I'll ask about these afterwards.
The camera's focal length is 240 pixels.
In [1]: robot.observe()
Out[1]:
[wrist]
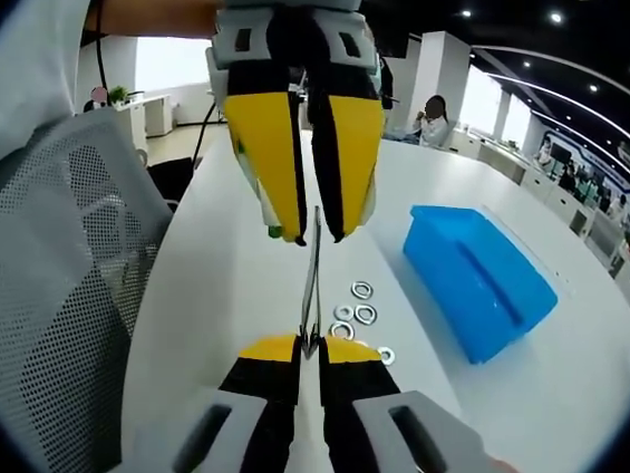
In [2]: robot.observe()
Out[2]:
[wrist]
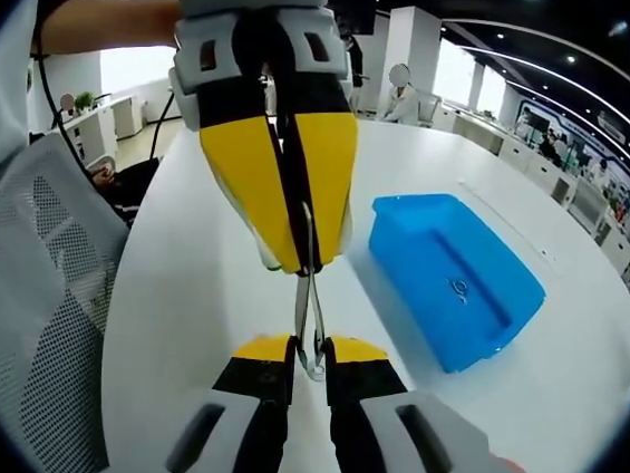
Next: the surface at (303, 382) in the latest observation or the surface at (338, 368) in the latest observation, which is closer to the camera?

The nearer one is the surface at (338, 368) in the latest observation.

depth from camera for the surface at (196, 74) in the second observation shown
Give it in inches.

The depth is 2.5 inches.

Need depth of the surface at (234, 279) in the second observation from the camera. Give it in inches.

I'd estimate 7.5 inches.

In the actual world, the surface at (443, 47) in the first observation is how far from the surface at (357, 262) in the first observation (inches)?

Straight line: 174.4 inches.

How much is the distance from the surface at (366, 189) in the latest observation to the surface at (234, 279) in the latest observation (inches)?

9.1 inches or so.

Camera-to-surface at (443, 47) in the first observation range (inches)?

It's about 98.9 inches away.

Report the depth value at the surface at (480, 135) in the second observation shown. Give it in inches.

93.1 inches, roughly.

